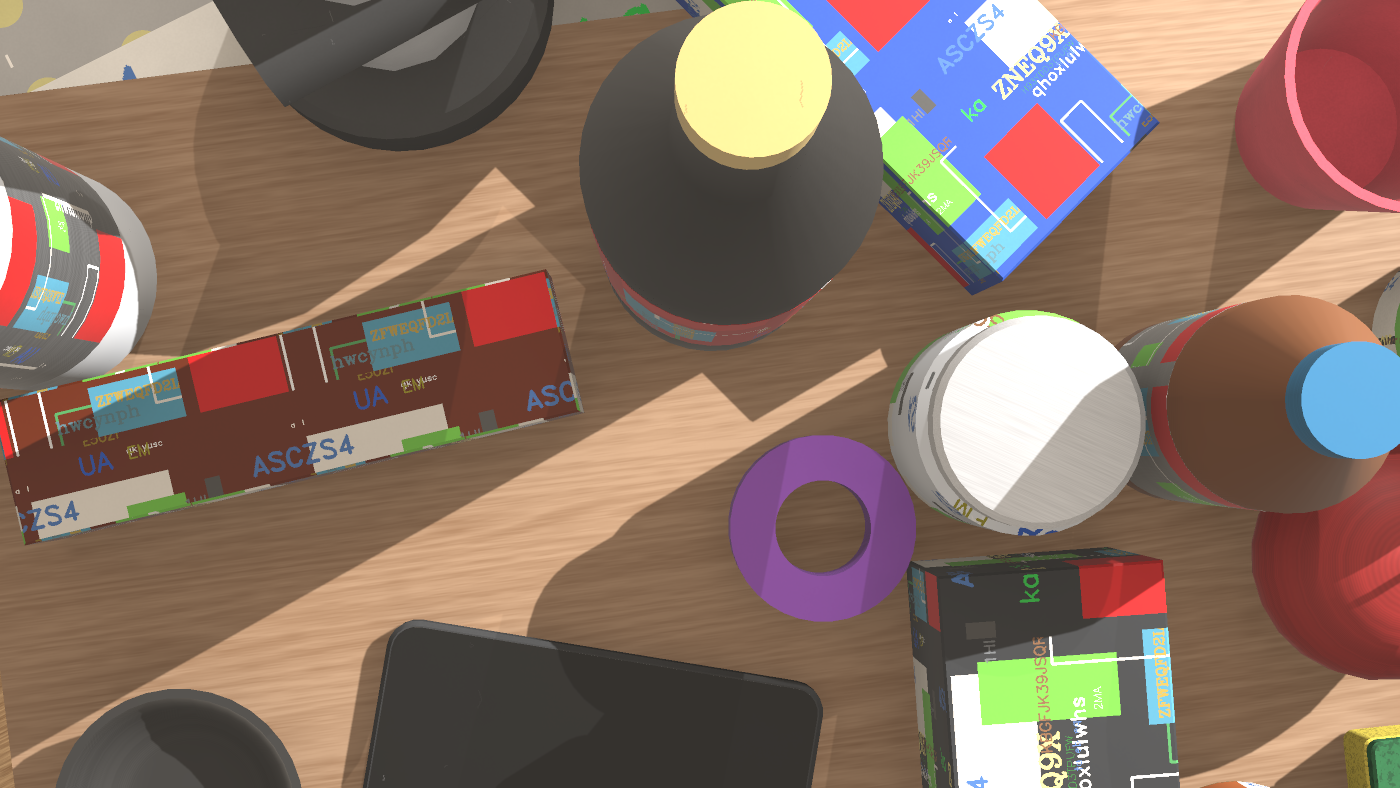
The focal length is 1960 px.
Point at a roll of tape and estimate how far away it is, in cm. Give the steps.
Position in the image: (876, 547)
Endpoints: (728, 528), (915, 528)
Size in pixels = 915 - 728 = 187 px
Actual size ≈ 6.2 cm
Distance = focal length · actual size / size in pixels = 1960 · 6.2 / 187 = 65.0 cm
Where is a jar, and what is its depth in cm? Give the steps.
Position in the image: (1017, 423)
Endpoints: (978, 322), (1058, 531)
Size in pixels = √((1058 - 978)² + (531 - 322)²) = 224 px
Actual size ≈ 6.8 cm
Distance = focal length · actual size / size in pixels = 1960 · 6.8 / 224 = 59.5 cm
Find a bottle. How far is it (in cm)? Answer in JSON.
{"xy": [728, 174], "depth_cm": 40.3}
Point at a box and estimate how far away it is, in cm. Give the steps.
Position in the image: (287, 407)
Endpoints: (269, 335), (304, 480)
Size in pixels = √((304 - 269)² + (480 - 335)²) = 149 px
Actual size ≈ 4.9 cm
Distance = focal length · actual size / size in pixels = 1960 · 4.9 / 149 = 64.5 cm
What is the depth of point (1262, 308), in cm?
54.9
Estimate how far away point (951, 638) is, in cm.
59.7
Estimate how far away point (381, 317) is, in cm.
63.6
